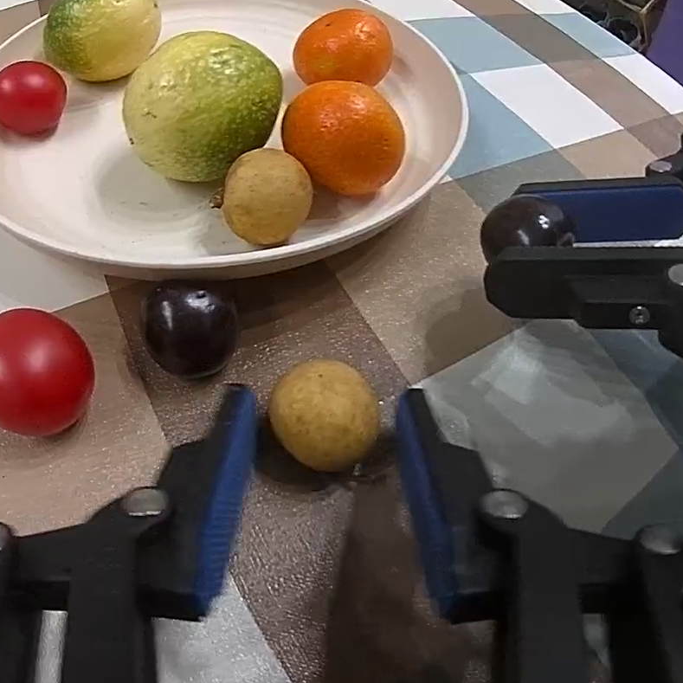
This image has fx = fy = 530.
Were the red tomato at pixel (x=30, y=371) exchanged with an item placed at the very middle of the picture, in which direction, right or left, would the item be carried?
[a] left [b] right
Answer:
[a]
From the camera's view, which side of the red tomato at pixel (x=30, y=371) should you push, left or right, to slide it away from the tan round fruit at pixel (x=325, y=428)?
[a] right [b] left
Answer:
[a]
